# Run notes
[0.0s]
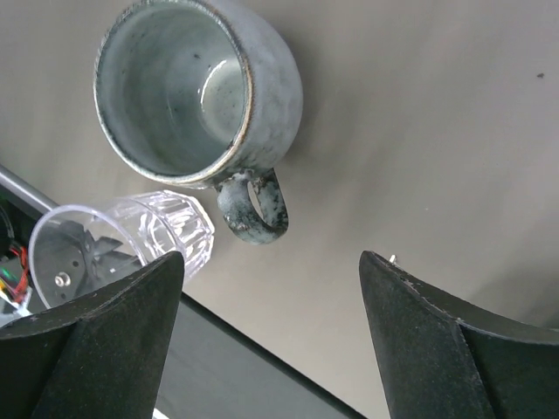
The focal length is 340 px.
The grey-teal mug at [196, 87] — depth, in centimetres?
23.5 centimetres
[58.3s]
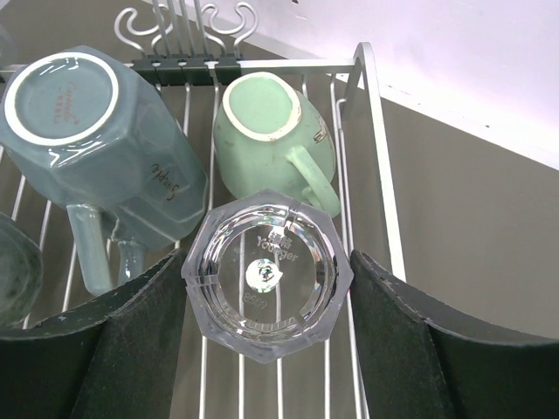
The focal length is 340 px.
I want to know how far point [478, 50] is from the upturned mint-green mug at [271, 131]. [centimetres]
20.7 centimetres
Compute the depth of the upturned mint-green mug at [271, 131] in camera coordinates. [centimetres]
19.2 centimetres
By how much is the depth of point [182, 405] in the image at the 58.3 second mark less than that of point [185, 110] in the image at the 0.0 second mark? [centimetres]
16.2 centimetres
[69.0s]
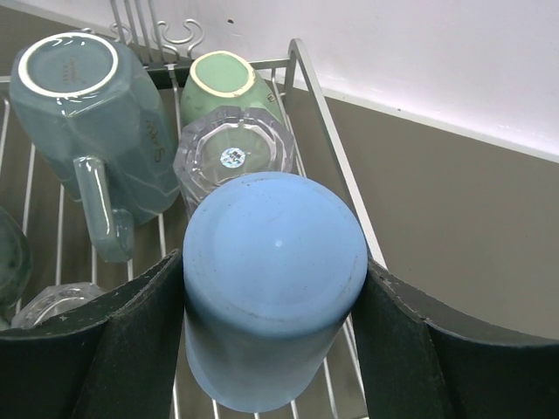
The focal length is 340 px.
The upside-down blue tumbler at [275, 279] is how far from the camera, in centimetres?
10.2 centimetres
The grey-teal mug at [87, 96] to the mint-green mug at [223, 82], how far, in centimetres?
9.9 centimetres
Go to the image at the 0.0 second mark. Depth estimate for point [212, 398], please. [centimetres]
29.8 centimetres
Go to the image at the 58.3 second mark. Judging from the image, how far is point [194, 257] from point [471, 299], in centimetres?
23.5 centimetres
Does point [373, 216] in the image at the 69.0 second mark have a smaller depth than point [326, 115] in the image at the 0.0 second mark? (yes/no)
no
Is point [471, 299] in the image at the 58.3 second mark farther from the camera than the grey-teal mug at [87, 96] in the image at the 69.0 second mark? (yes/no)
yes
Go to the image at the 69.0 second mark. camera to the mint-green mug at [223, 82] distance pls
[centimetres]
24.2 centimetres
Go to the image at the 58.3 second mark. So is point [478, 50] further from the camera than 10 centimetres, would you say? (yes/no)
yes
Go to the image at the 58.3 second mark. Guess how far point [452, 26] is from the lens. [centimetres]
27.1 centimetres
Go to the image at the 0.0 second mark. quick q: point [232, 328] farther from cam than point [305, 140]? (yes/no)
yes
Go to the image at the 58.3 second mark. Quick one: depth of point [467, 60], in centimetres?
28.9 centimetres
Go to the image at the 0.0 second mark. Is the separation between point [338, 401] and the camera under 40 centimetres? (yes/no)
yes
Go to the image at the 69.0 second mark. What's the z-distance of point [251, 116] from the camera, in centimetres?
19.6 centimetres
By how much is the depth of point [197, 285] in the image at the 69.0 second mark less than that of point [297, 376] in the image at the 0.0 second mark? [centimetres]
17.1 centimetres
